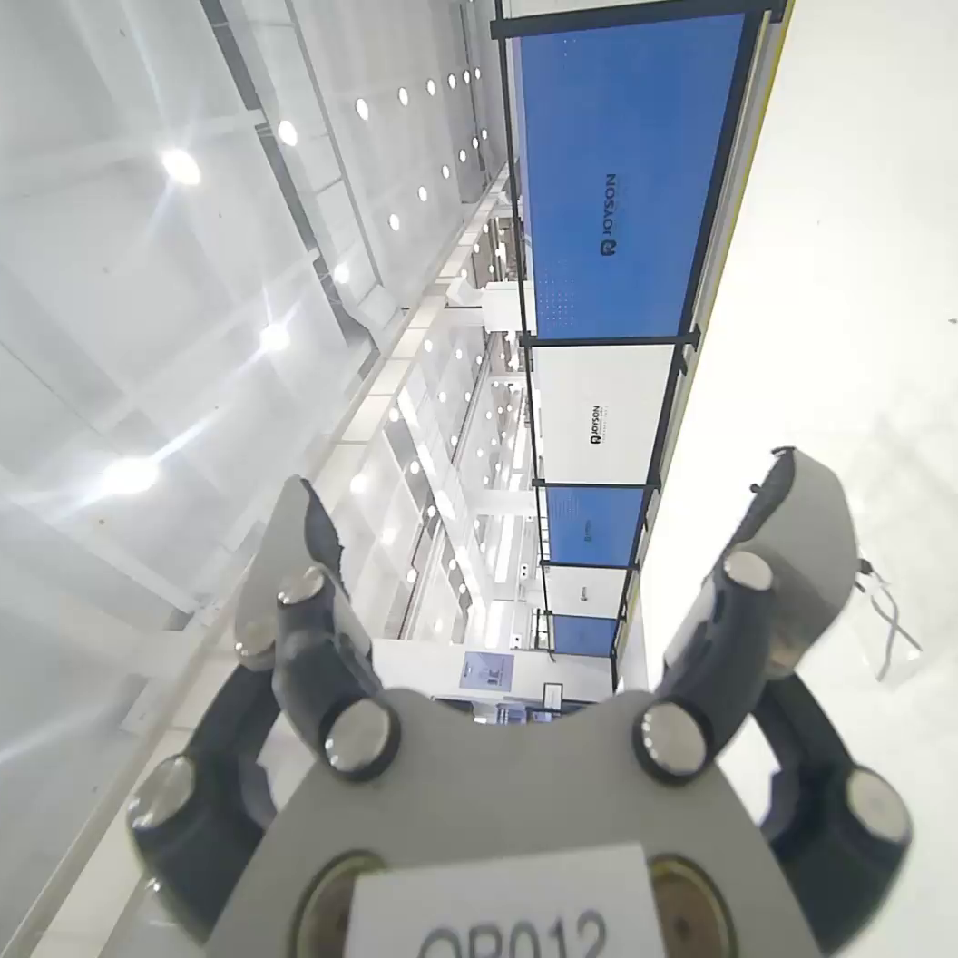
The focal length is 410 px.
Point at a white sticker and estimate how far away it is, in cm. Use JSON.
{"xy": [497, 908], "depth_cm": 4.3}
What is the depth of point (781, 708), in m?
0.080
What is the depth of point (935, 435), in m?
0.175
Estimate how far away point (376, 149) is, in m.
4.531
